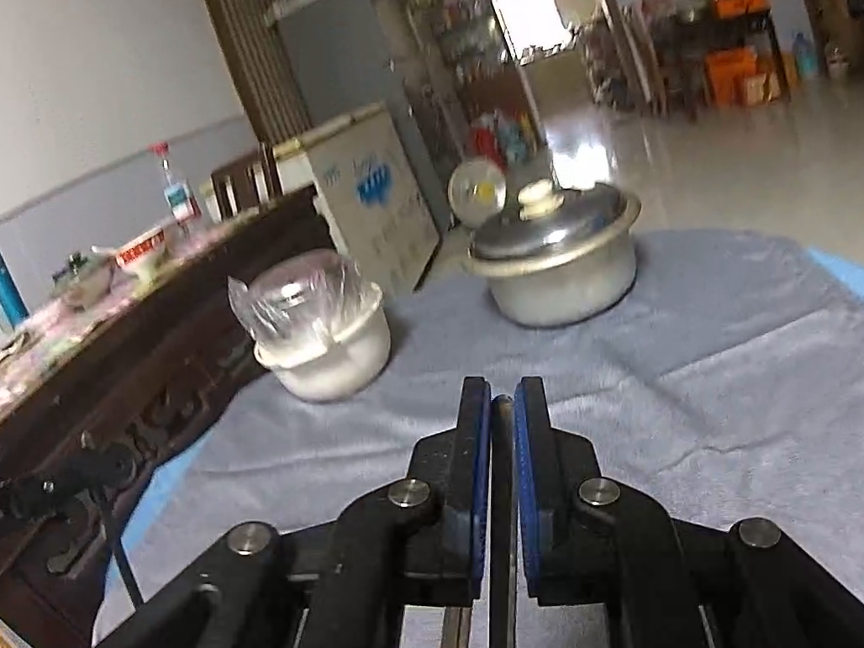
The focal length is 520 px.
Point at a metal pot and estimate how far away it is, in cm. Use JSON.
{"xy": [554, 256], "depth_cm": 52.8}
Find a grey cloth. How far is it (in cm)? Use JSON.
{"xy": [740, 389], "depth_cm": 38.3}
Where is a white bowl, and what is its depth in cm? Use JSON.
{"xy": [325, 374], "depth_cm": 56.8}
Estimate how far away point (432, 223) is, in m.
2.93
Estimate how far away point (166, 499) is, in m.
0.47
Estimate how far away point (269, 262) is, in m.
0.88
